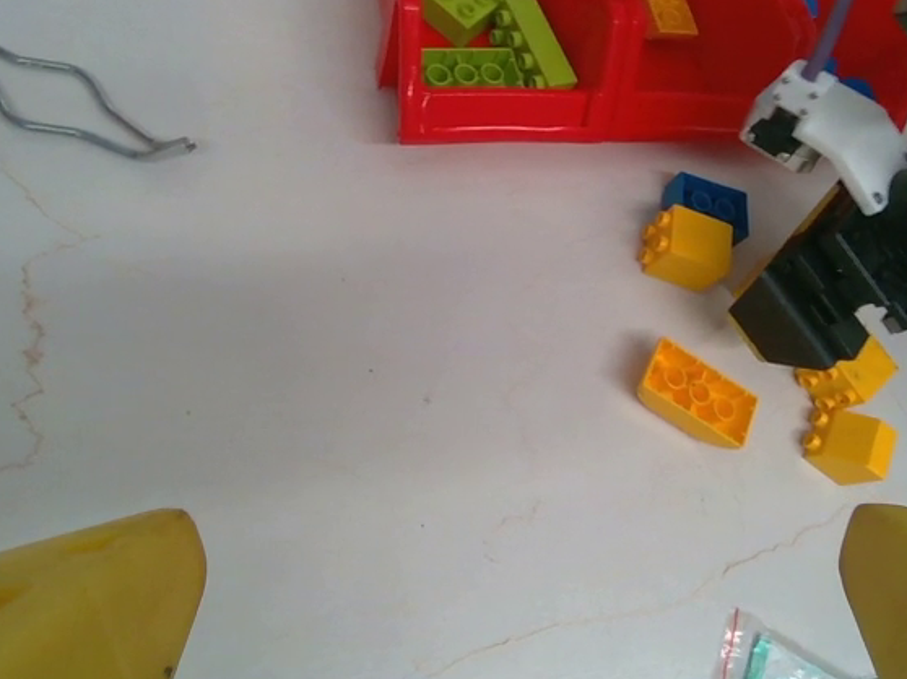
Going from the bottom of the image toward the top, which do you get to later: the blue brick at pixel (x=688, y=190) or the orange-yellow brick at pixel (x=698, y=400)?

the blue brick

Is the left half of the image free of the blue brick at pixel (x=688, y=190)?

yes

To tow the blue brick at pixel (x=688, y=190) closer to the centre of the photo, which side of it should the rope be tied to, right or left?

left

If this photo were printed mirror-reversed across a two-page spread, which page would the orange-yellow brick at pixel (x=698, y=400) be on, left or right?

left

